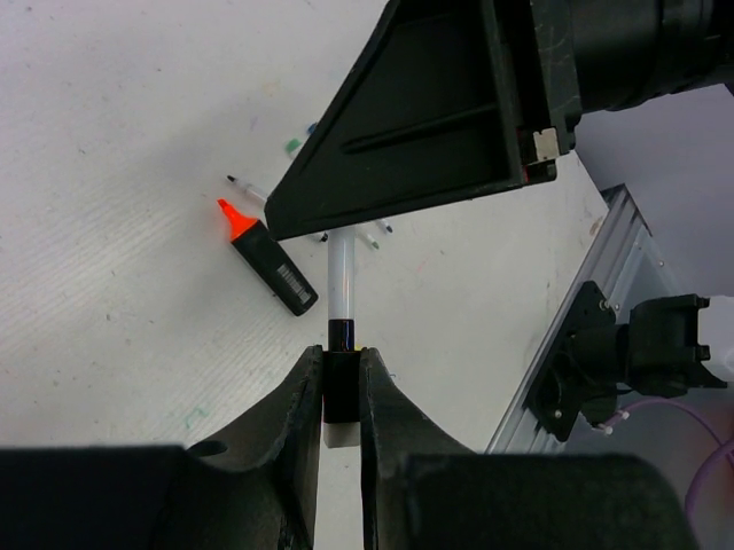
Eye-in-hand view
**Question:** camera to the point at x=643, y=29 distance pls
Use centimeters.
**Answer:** Approximately 13.8 cm.

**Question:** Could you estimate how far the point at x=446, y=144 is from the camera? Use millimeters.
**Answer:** That's 142 mm.

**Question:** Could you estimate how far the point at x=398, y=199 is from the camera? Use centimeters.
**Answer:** Maybe 14.8 cm.

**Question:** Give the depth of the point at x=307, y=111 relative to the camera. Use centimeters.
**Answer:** 37.4 cm from the camera.

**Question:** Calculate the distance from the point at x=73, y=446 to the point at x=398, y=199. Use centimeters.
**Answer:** About 23.6 cm.

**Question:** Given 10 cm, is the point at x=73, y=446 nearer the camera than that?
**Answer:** No

